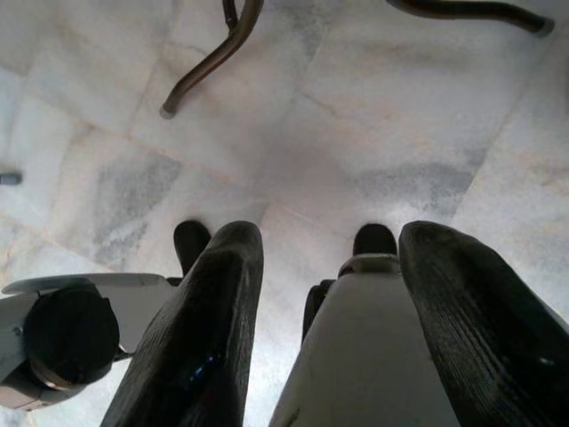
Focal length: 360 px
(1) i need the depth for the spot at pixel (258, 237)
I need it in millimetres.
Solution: About 103 mm
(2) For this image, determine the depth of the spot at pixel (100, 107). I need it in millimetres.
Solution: About 718 mm
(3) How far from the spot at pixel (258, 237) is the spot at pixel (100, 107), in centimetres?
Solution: About 74.6 cm
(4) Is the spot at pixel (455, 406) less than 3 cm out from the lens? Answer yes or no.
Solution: No
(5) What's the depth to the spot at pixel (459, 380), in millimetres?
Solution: About 69 mm
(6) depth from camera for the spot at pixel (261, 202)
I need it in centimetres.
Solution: About 64.0 cm
